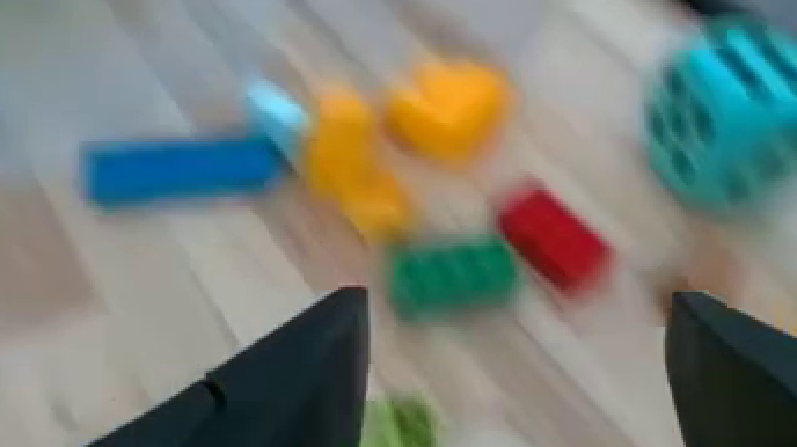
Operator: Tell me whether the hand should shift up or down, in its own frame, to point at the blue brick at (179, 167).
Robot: Down.
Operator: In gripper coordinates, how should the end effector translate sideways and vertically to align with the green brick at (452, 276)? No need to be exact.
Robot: Left 1 cm, down 12 cm.
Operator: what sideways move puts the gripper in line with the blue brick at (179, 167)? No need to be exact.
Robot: Left 16 cm.
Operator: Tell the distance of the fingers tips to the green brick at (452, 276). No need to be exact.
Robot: 27 cm.
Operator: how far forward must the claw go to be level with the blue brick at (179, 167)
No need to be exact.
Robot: 29 cm.
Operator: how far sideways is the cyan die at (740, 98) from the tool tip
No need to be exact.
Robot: Right 15 cm.
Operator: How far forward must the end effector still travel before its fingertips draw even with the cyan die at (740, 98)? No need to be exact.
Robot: 31 cm.
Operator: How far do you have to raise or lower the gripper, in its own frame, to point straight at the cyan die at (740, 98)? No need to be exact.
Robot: Down 4 cm.
